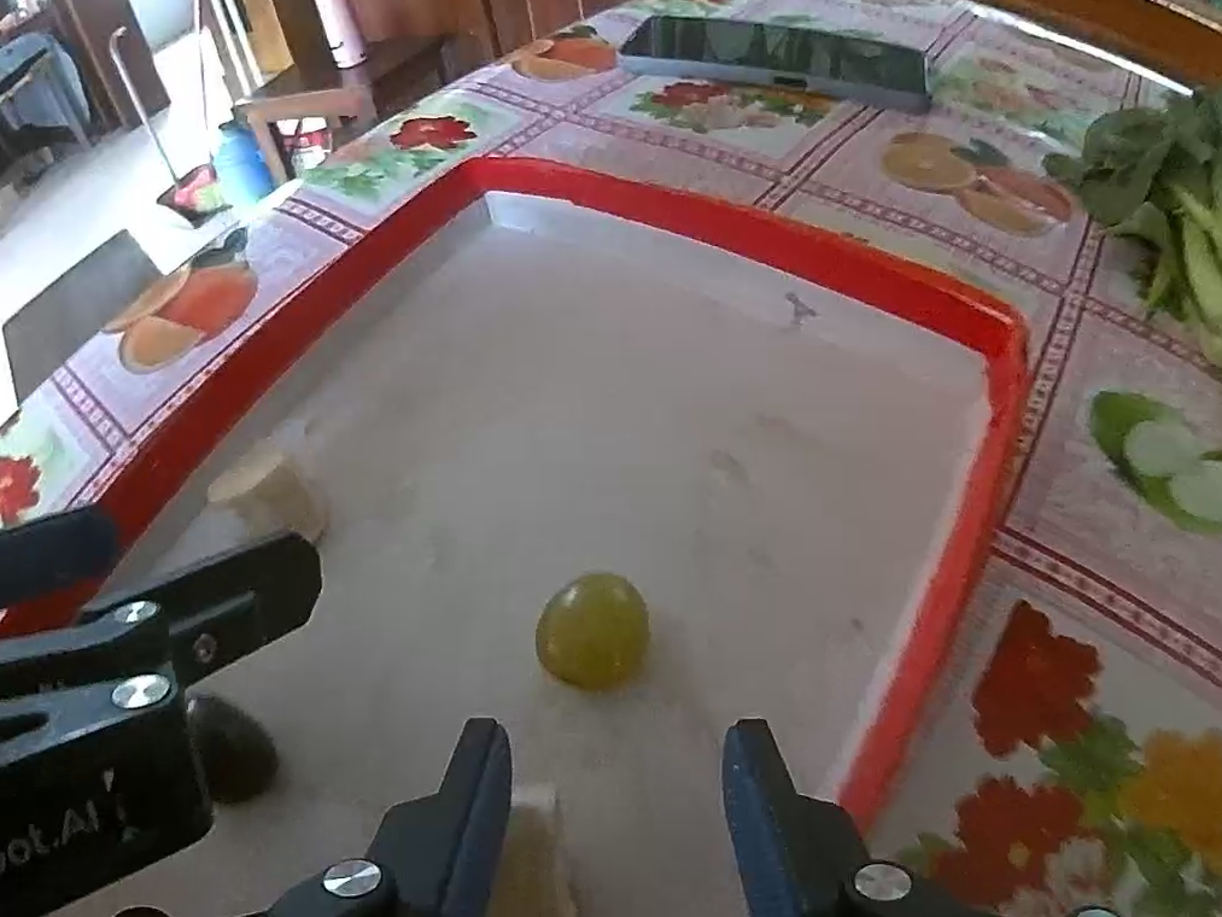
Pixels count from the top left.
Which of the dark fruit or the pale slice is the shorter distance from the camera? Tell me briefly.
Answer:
Should be the pale slice.
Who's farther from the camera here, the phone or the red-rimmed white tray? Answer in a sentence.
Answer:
I think the phone.
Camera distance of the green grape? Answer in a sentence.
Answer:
Its depth is about 15.2 centimeters.
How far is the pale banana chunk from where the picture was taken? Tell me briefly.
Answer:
Estimated at 17.5 centimeters.
